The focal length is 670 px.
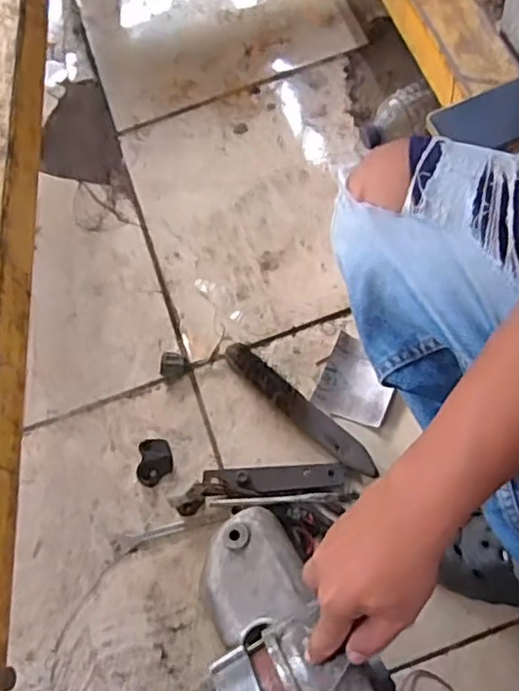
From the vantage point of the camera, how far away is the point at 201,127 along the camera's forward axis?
100.3 cm

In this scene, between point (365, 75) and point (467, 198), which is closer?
point (467, 198)

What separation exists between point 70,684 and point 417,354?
517mm

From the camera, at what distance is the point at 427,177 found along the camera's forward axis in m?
0.45

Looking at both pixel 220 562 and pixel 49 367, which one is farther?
pixel 49 367

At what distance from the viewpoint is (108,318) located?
0.89 m

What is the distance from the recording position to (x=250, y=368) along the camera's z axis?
0.79 metres

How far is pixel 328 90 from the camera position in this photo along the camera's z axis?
100.6cm

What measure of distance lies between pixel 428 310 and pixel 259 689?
0.30 m

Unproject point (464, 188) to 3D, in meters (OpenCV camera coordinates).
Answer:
(0.137, -0.104, 0.441)

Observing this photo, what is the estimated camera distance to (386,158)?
1.564ft

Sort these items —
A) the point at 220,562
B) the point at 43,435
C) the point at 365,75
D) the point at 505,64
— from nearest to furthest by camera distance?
1. the point at 220,562
2. the point at 505,64
3. the point at 43,435
4. the point at 365,75

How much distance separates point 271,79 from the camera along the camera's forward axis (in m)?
1.02

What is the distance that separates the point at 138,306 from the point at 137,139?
0.29 meters

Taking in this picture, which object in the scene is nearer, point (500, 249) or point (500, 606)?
point (500, 249)

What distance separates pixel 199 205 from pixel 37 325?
27.2 cm

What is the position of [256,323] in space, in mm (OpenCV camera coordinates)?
(-2, -27, 855)

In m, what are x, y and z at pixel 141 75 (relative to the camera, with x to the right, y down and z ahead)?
(-0.179, -0.415, 1.071)

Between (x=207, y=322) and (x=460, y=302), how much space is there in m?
0.47

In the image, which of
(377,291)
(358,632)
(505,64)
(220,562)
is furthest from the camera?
(505,64)

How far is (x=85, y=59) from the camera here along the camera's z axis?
111.1 cm

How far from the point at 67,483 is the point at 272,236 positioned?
1.350 feet

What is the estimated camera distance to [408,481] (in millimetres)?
377
